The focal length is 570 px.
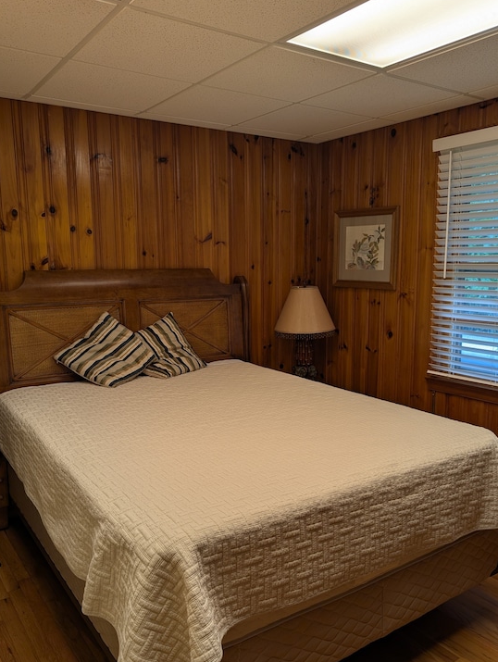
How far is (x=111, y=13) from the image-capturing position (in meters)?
2.15

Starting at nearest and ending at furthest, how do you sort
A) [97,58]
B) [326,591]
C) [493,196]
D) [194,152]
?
[326,591] → [97,58] → [493,196] → [194,152]

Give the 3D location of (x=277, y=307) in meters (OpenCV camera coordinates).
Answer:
(0.22, -0.18, 4.51)

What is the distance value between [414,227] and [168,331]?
1.77m

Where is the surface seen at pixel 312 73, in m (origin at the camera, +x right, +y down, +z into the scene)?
(0.31, -1.24, 2.80)

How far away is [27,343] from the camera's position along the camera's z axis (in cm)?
336

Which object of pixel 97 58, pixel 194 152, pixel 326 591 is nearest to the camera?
pixel 326 591

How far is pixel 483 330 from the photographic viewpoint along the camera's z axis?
3.39 metres

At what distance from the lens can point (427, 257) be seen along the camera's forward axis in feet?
12.2

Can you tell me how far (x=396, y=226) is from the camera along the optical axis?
12.9ft

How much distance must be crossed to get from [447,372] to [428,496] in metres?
1.76

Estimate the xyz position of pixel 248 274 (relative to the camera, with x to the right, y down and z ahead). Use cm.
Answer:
(0, -42, 433)

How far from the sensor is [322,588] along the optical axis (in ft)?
5.84

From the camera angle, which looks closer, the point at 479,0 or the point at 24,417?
the point at 479,0

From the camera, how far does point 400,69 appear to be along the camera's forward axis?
8.99 ft

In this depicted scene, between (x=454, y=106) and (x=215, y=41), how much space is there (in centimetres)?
171

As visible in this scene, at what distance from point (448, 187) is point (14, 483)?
3.08m

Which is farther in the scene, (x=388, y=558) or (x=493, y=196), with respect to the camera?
(x=493, y=196)

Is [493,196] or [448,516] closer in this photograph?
[448,516]

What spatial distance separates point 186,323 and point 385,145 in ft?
6.04

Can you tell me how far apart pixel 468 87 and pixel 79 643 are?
10.5ft

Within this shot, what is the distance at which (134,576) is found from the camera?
1.56m

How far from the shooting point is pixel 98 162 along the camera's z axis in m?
3.64
